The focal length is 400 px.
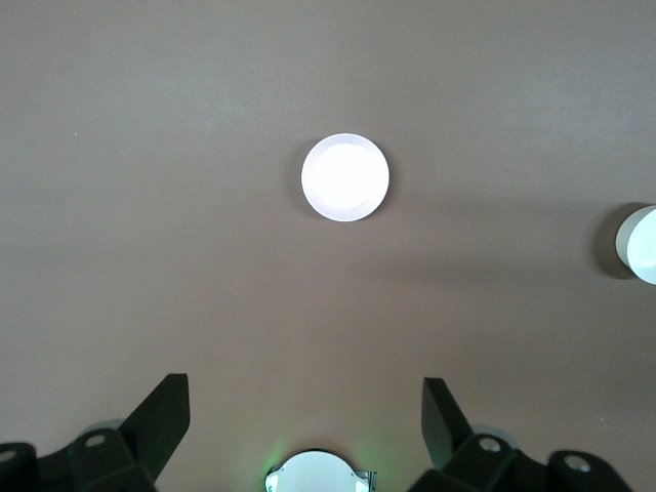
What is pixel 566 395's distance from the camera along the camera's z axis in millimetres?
656

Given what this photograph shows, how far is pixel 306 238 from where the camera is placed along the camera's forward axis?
2.008 feet

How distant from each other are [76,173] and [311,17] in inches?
16.47

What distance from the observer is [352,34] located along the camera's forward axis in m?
0.54

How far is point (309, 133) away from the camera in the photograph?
0.57 metres

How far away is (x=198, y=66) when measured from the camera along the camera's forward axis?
0.56 metres

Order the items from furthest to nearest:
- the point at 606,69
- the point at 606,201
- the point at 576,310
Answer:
the point at 576,310 → the point at 606,201 → the point at 606,69

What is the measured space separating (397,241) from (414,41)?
0.28 metres

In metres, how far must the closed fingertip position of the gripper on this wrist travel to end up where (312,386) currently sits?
0.54

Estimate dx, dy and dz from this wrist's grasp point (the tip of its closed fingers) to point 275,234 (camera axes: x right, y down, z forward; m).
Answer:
(-0.076, -0.087, 0.448)

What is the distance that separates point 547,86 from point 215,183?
0.49 meters

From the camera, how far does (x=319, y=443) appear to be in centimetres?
70.3

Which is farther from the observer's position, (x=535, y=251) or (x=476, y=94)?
(x=535, y=251)

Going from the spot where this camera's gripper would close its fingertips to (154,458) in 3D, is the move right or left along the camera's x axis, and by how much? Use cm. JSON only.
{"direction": "left", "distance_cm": 4.5}

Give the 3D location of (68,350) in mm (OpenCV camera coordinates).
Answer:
(-453, 171, 678)

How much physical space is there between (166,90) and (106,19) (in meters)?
0.12

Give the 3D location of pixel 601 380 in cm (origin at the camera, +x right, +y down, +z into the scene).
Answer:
(44.4, 21.4, 64.7)

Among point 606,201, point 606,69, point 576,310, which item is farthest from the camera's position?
point 576,310

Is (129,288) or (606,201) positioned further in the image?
(129,288)

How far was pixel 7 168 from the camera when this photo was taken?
1.981 ft

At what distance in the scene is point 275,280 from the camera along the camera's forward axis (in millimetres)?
631

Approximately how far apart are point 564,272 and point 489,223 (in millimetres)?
142

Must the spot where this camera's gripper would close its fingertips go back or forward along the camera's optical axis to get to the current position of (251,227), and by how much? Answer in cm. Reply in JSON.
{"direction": "forward", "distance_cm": 44.7}

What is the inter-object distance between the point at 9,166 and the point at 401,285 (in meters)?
0.63

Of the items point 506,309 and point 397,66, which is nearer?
point 397,66

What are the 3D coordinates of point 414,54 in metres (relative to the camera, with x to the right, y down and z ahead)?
(0.114, -0.268, 0.542)

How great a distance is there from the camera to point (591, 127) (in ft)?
1.82
